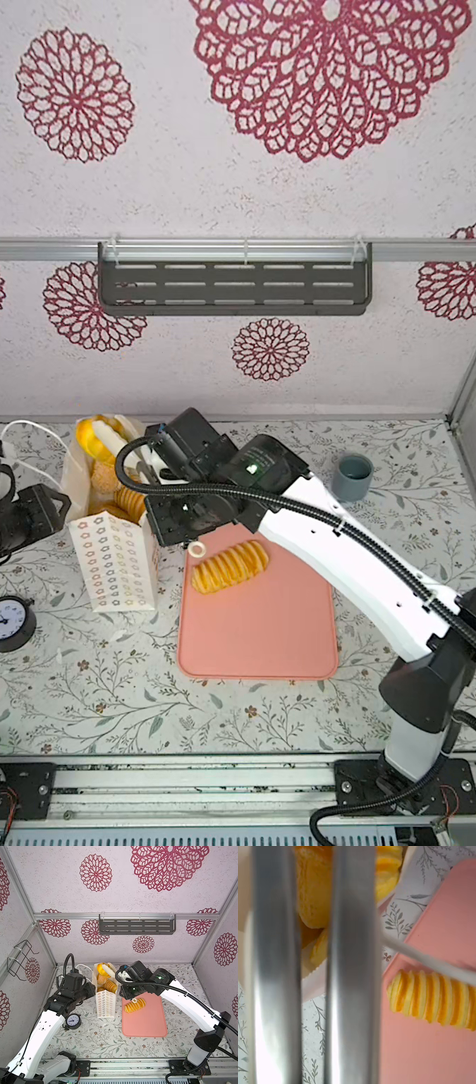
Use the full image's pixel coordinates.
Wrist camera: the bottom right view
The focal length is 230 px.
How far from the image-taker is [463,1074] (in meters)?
0.349

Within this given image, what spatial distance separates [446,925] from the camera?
14.05 inches

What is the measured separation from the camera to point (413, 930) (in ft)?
1.177

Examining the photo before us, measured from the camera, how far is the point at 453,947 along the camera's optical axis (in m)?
0.355

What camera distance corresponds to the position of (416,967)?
357mm

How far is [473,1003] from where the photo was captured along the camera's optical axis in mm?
318

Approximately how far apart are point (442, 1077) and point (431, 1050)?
35 millimetres

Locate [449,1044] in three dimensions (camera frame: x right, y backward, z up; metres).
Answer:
(0.122, -0.352, -0.102)

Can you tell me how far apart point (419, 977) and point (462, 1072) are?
0.138 m

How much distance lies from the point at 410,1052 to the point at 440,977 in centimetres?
11.3

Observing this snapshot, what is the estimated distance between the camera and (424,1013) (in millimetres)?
322

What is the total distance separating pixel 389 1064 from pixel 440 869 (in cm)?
28.0

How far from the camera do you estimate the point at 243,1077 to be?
371 mm

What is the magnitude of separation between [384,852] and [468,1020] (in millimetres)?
221

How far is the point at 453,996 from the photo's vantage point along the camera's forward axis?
317 mm

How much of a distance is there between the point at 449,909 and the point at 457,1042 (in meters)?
0.175

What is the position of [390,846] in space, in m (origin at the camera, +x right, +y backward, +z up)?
(0.027, -0.209, 0.099)

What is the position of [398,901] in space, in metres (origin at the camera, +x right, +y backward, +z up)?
(0.060, -0.368, 0.092)
